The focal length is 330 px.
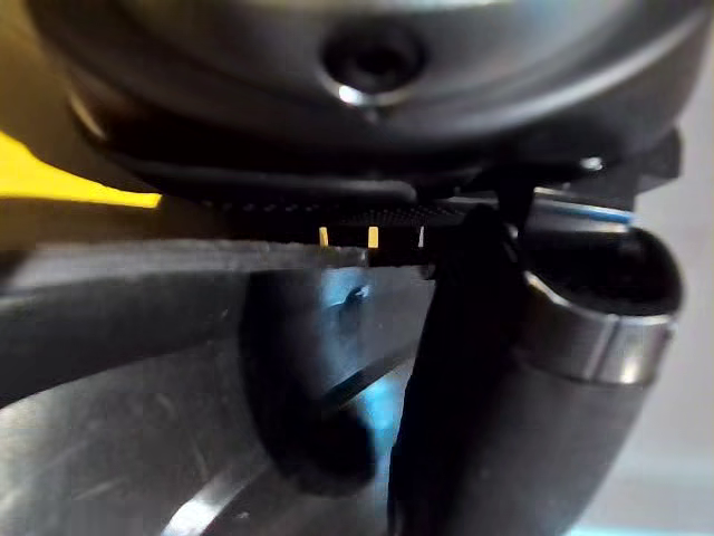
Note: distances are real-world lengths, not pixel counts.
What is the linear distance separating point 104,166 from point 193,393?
4.8cm

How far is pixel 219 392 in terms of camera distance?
73mm

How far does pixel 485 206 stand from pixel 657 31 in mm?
31

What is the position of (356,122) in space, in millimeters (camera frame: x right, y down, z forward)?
(-2, -24, 49)

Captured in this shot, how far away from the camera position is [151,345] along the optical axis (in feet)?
0.202

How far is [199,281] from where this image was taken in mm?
65

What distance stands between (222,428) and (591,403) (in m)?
0.072

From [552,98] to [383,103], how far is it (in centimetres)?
2.4

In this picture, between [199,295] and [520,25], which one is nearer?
[520,25]

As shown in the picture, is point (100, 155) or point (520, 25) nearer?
point (520, 25)

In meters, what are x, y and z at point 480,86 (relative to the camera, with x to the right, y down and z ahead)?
(0.015, -0.027, 0.045)

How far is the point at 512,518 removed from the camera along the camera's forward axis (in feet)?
0.200

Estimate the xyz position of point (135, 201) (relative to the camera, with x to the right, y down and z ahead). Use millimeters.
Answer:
(-48, -17, 67)

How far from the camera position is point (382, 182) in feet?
0.204

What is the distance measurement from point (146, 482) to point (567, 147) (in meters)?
0.095

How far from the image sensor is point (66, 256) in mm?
48

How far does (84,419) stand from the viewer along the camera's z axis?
0.055m

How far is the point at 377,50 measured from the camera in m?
0.042

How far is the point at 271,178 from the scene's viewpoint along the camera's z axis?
0.200 feet

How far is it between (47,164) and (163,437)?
0.054 meters

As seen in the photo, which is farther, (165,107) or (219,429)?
(219,429)
